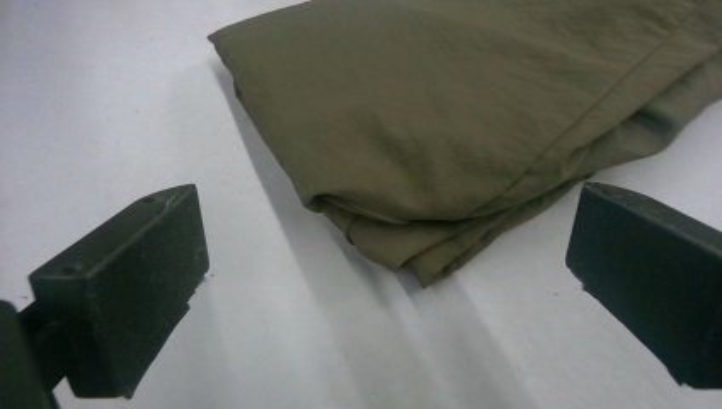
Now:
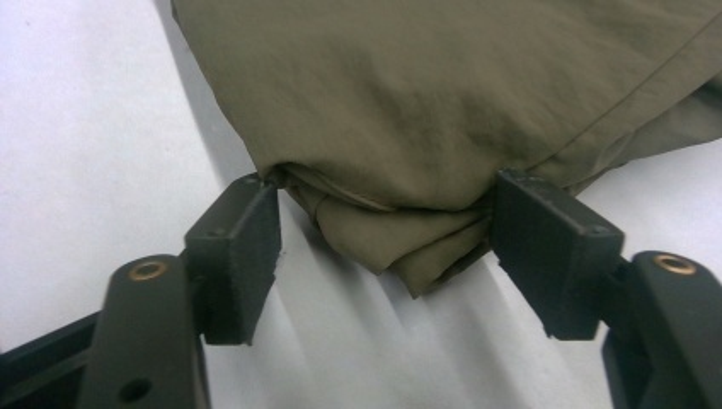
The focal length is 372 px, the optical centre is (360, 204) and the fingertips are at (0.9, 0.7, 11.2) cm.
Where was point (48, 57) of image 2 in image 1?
[152, 134]
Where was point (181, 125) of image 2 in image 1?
[247, 175]
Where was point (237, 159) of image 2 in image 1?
[288, 196]
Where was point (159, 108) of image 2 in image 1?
[230, 164]
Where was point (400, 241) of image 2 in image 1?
[409, 245]
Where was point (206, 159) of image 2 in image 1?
[266, 198]
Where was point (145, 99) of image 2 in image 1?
[220, 158]
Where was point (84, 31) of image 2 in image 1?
[174, 113]
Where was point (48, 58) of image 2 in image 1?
[152, 135]
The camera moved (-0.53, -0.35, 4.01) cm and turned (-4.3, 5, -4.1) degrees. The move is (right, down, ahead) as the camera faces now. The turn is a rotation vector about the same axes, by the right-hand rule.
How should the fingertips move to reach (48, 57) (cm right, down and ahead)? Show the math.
Match in image 1: (152, 134)
Lens distortion: small
Corrected for the turn = (152, 134) rotated by (4.3, -5, 4.1) degrees = (110, 83)
Shift in x = 110 − 48 = 62 px
Pixels from centre = 110 − 360 = -250 px
Depth = (focal length × move right − pixels from centre × move ahead) ÷ shift = (372 × (-0.53) − (-250) × 4.01) ÷ 62 = (-197.16 − (-1002.5)) ÷ 62 = 805.34 ÷ 62 = 13.0 cm
Right of the camera = (x − centre x) × depth ÷ focal length = (48 − 360) × 13.0 ÷ 372 = -10.9 cm
Down from the camera = (y − centre y) × depth ÷ focal length = (57 − 204) × 13.0 ÷ 372 = -5.1 cm
Offset = (right, down, depth) − fingertips = (-10.9, -5.1, 13.0) − (0.9, 0.7, 11.2) = (-11.8, -5.8, 1.8) cm
Between the fingers? no
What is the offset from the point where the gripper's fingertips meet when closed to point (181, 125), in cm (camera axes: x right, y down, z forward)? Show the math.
Match in image 1: (247, 175)
Lens distortion: small
Corrected for the turn = (247, 175) rotated by (4.3, -5, 4.1) degrees = (213, 136)
Shift in x = 213 − 181 = 32 px
Pixels from centre = 213 − 360 = -147 px
Depth = (focal length × move right − pixels from centre × move ahead) ÷ shift = (372 × (-0.53) − (-147) × 4.01) ÷ 32 = (-197.16 − (-589.47)) ÷ 32 = 392.31 ÷ 32 = 12.3 cm
Right of the camera = (x − centre x) × depth ÷ focal length = (181 − 360) × 12.3 ÷ 372 = -5.9 cm
Down from the camera = (y − centre y) × depth ÷ focal length = (125 − 204) × 12.3 ÷ 372 = -2.6 cm
Offset = (right, down, depth) − fingertips = (-5.9, -2.6, 12.3) − (0.9, 0.7, 11.2) = (-6.8, -3.3, 1.1) cm
Between the fingers? no
